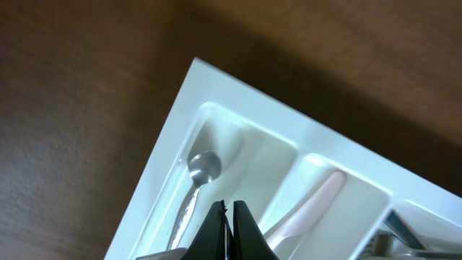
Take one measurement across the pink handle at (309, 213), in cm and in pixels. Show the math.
True size ≈ 2.2 cm
Edge pixels: (301, 205), (317, 221)
Size in pixels = sqrt((317 - 301)^2 + (221 - 205)^2) = 23 px
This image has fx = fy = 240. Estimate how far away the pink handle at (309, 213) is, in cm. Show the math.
Distance = focal length * true size / size in pixels = 240 * 2.2 / 23 = 23.0 cm
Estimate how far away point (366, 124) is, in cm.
21.2
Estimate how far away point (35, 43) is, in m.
0.182
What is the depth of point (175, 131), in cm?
15.5
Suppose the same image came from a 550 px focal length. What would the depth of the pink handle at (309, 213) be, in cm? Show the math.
Distance = focal length * true size / size in pixels = 550 * 2.2 / 23 = 52.6 cm
